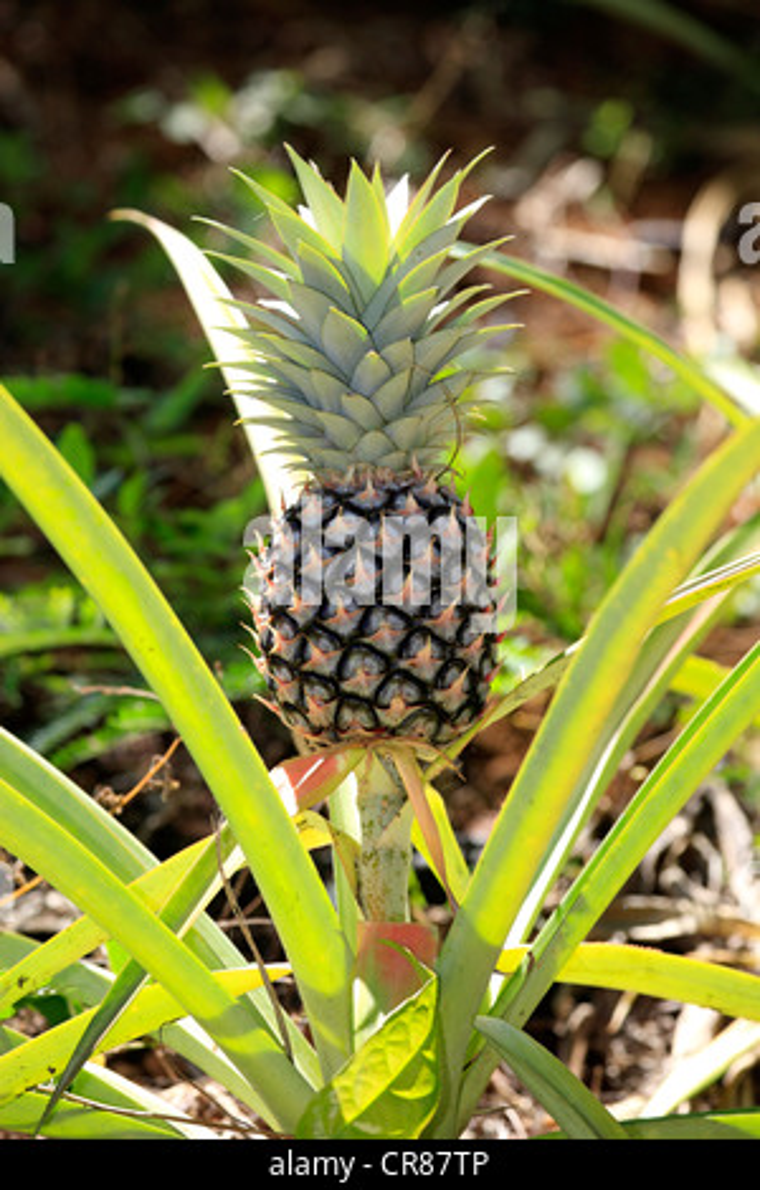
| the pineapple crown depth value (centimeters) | 86 |
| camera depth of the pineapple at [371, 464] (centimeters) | 87 |
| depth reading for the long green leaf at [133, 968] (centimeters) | 77 |
